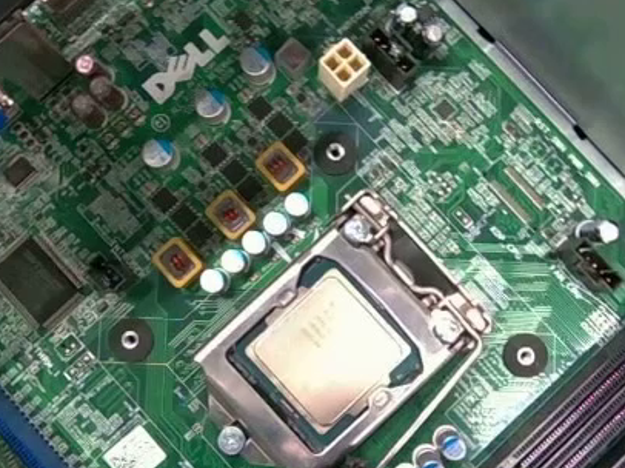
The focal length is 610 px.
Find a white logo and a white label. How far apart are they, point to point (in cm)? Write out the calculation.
White logo: at (160, 85), depth ≈ 16.9 cm
White label: at (136, 454), depth ≈ 16.2 cm
Offset across the image ≈ 10.1 cm
Depth offset = 16.9 - 16.2 = 0.7 cm
Total distance = √(offset across the image² + depth offset²) = √(10.1² + 0.7²) = 10.1 cm
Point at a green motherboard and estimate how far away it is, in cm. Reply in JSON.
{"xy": [477, 173], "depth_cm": 16.8}
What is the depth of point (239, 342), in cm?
16.0
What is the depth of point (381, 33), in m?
0.16
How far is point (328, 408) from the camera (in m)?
0.16
